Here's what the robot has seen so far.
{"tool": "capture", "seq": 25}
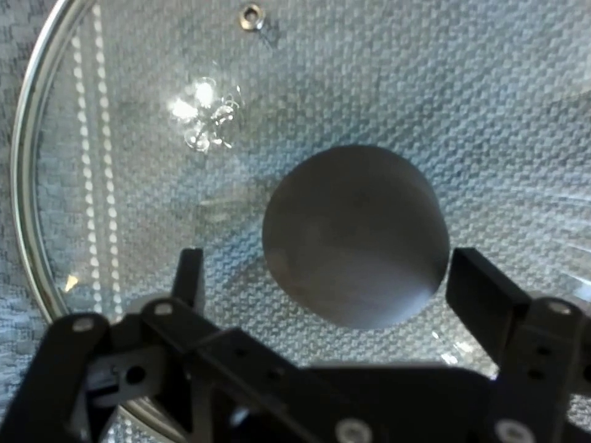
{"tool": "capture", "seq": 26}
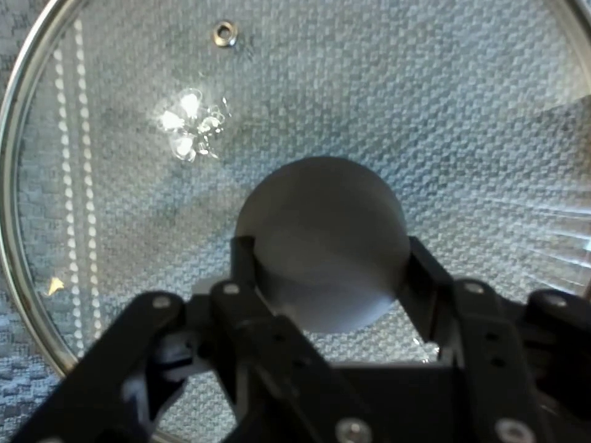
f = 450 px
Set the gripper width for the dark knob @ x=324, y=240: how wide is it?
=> ~5 centimetres.
